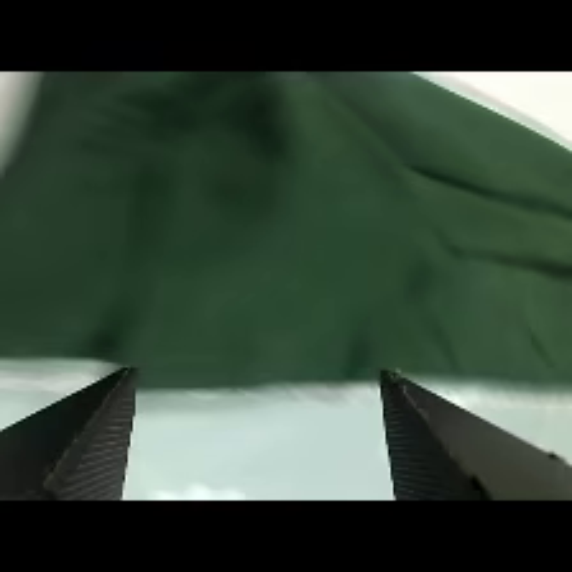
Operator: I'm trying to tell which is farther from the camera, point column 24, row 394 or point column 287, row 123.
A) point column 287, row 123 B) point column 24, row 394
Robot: A) point column 287, row 123
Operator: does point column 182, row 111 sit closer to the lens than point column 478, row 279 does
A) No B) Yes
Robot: B) Yes
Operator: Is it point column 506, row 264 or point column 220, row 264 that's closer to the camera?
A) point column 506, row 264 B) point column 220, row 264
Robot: B) point column 220, row 264
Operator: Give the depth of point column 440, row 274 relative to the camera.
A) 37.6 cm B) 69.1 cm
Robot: A) 37.6 cm
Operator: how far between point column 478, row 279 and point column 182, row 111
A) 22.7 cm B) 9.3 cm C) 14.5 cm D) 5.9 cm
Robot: A) 22.7 cm
